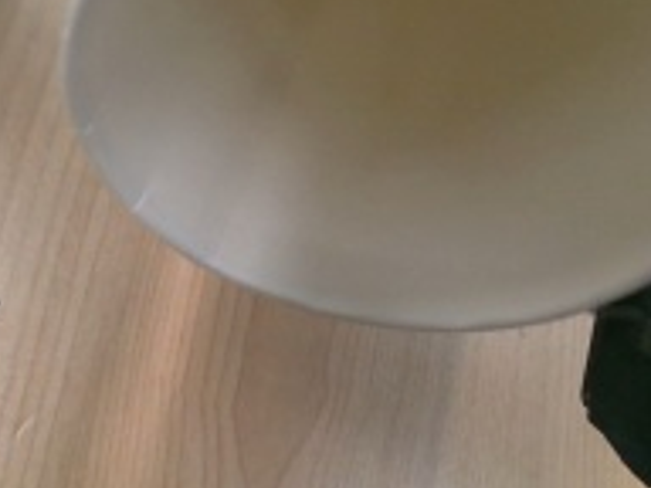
how far away is the spot at (120,374) from the camera in this shot
Use cm. Just the number.
Answer:
16.9
depth from camera for the spot at (235,354)
Use cm. Just the number.
Answer:
18.0
Compute the norm of the vector from the spot at (235,354) to the spot at (83,205). Use cm. Just the number.
Answer:
5.3
Give me the depth of the spot at (161,476). Use cm. Just the number.
Answer:
16.6
Find the depth of the spot at (150,340). Use cm. Just the number.
Answer:
17.4
In this picture, how far from the camera is the spot at (350,428), in cm? Just the number.
Answer:
18.4
In this picture, how far from the camera is the spot at (198,367), in cm? Just the number.
Answer:
17.6
